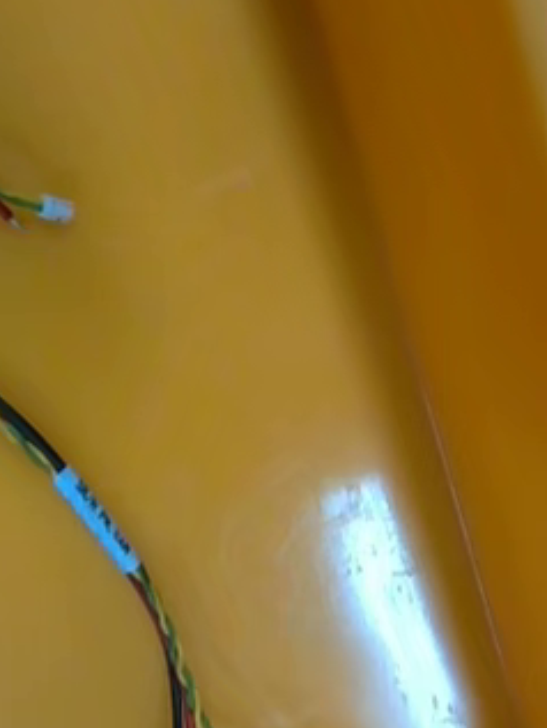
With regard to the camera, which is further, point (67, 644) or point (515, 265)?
point (67, 644)

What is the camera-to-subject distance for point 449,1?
0.114m

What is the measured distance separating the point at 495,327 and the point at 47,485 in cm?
8.6

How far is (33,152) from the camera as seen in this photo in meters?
0.155

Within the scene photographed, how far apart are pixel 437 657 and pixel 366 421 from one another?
0.176ft

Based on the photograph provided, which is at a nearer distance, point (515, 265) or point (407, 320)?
point (515, 265)

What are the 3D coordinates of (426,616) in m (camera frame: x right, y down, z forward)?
(0.031, 0.051, 0.189)

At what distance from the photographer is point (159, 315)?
165mm

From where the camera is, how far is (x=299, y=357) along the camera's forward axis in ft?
0.565

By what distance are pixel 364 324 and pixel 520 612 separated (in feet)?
0.200

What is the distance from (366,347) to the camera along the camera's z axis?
0.174 m

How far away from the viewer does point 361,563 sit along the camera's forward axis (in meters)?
0.184

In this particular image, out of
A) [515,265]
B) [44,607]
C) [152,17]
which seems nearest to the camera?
[515,265]

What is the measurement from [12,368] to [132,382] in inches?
0.87

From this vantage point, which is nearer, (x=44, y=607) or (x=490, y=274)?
(x=490, y=274)

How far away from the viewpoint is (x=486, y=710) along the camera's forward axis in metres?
0.196

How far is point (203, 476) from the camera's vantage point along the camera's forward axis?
0.570 feet

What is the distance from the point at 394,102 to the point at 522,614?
0.317ft

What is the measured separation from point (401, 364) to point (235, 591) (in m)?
0.055

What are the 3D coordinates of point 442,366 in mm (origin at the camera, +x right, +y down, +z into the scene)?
(30, 0, 168)

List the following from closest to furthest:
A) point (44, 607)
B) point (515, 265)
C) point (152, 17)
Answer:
point (515, 265) < point (152, 17) < point (44, 607)

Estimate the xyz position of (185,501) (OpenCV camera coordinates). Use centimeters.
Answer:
(-1.7, 2.6, 17.4)

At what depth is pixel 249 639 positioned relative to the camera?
18.3 centimetres
